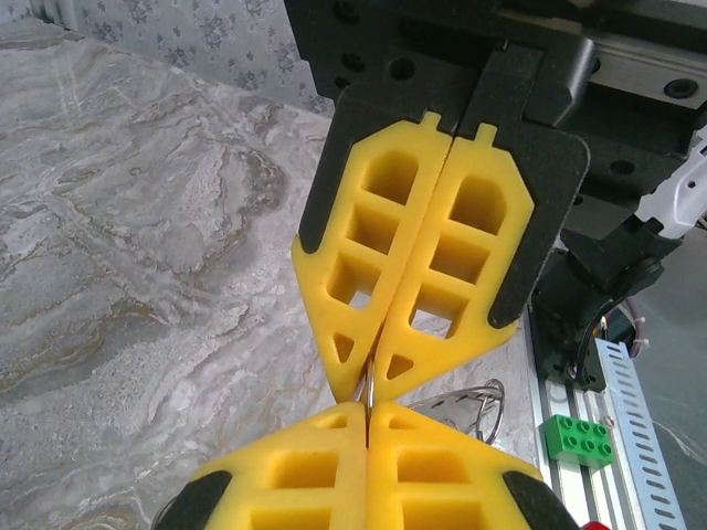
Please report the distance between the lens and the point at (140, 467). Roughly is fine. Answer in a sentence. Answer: The image puts the point at (140, 467) at a depth of 0.28 meters.
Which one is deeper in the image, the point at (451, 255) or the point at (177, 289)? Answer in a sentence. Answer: Between the point at (177, 289) and the point at (451, 255), the object deeper in the scene is the point at (177, 289).
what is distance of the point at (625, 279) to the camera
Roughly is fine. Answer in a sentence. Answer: The scene depth at the point at (625, 279) is 0.38 meters.
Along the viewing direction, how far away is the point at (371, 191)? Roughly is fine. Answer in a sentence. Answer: The camera's distance to the point at (371, 191) comes out to 0.10 meters.
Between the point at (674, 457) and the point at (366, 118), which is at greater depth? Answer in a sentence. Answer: Between the point at (674, 457) and the point at (366, 118), the more distant from the lens is the point at (674, 457).
